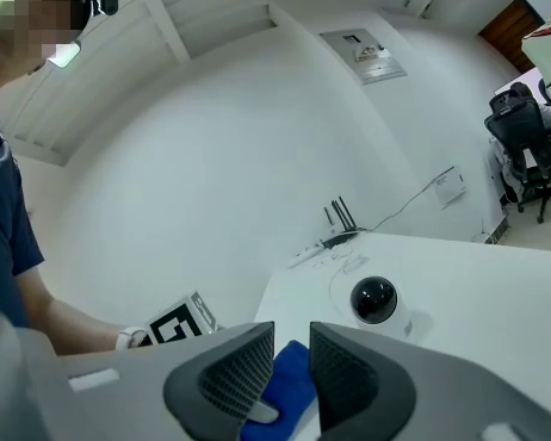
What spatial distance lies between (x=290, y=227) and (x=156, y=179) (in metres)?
1.037

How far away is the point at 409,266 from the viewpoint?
0.357m

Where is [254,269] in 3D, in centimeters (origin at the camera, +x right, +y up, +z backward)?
(-13.9, -32.0, -114.7)

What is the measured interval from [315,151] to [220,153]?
646mm

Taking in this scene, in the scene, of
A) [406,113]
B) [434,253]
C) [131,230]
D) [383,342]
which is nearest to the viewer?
[383,342]

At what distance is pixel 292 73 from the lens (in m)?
1.206

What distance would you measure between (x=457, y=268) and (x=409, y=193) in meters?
0.918

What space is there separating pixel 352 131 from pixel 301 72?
0.643 metres

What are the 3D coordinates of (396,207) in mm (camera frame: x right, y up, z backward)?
(746, 89, -976)

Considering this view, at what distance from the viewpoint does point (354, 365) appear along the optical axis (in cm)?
6.0

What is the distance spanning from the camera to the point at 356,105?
3.476 feet

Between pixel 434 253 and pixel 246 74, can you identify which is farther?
pixel 246 74

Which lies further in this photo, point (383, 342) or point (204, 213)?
point (204, 213)

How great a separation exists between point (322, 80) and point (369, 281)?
1.540m

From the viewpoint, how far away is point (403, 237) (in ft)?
1.718

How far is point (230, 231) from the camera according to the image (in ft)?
3.836

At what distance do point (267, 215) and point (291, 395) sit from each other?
3.420 ft

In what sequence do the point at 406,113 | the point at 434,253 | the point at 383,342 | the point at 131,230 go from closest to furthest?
1. the point at 383,342
2. the point at 434,253
3. the point at 406,113
4. the point at 131,230

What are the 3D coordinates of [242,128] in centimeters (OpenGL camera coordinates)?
(-23.5, 64.5, -120.1)

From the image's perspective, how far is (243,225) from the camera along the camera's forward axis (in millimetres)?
1166

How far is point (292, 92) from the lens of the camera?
3.920ft

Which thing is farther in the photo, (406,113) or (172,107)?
(172,107)

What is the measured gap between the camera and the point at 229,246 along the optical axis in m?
1.165
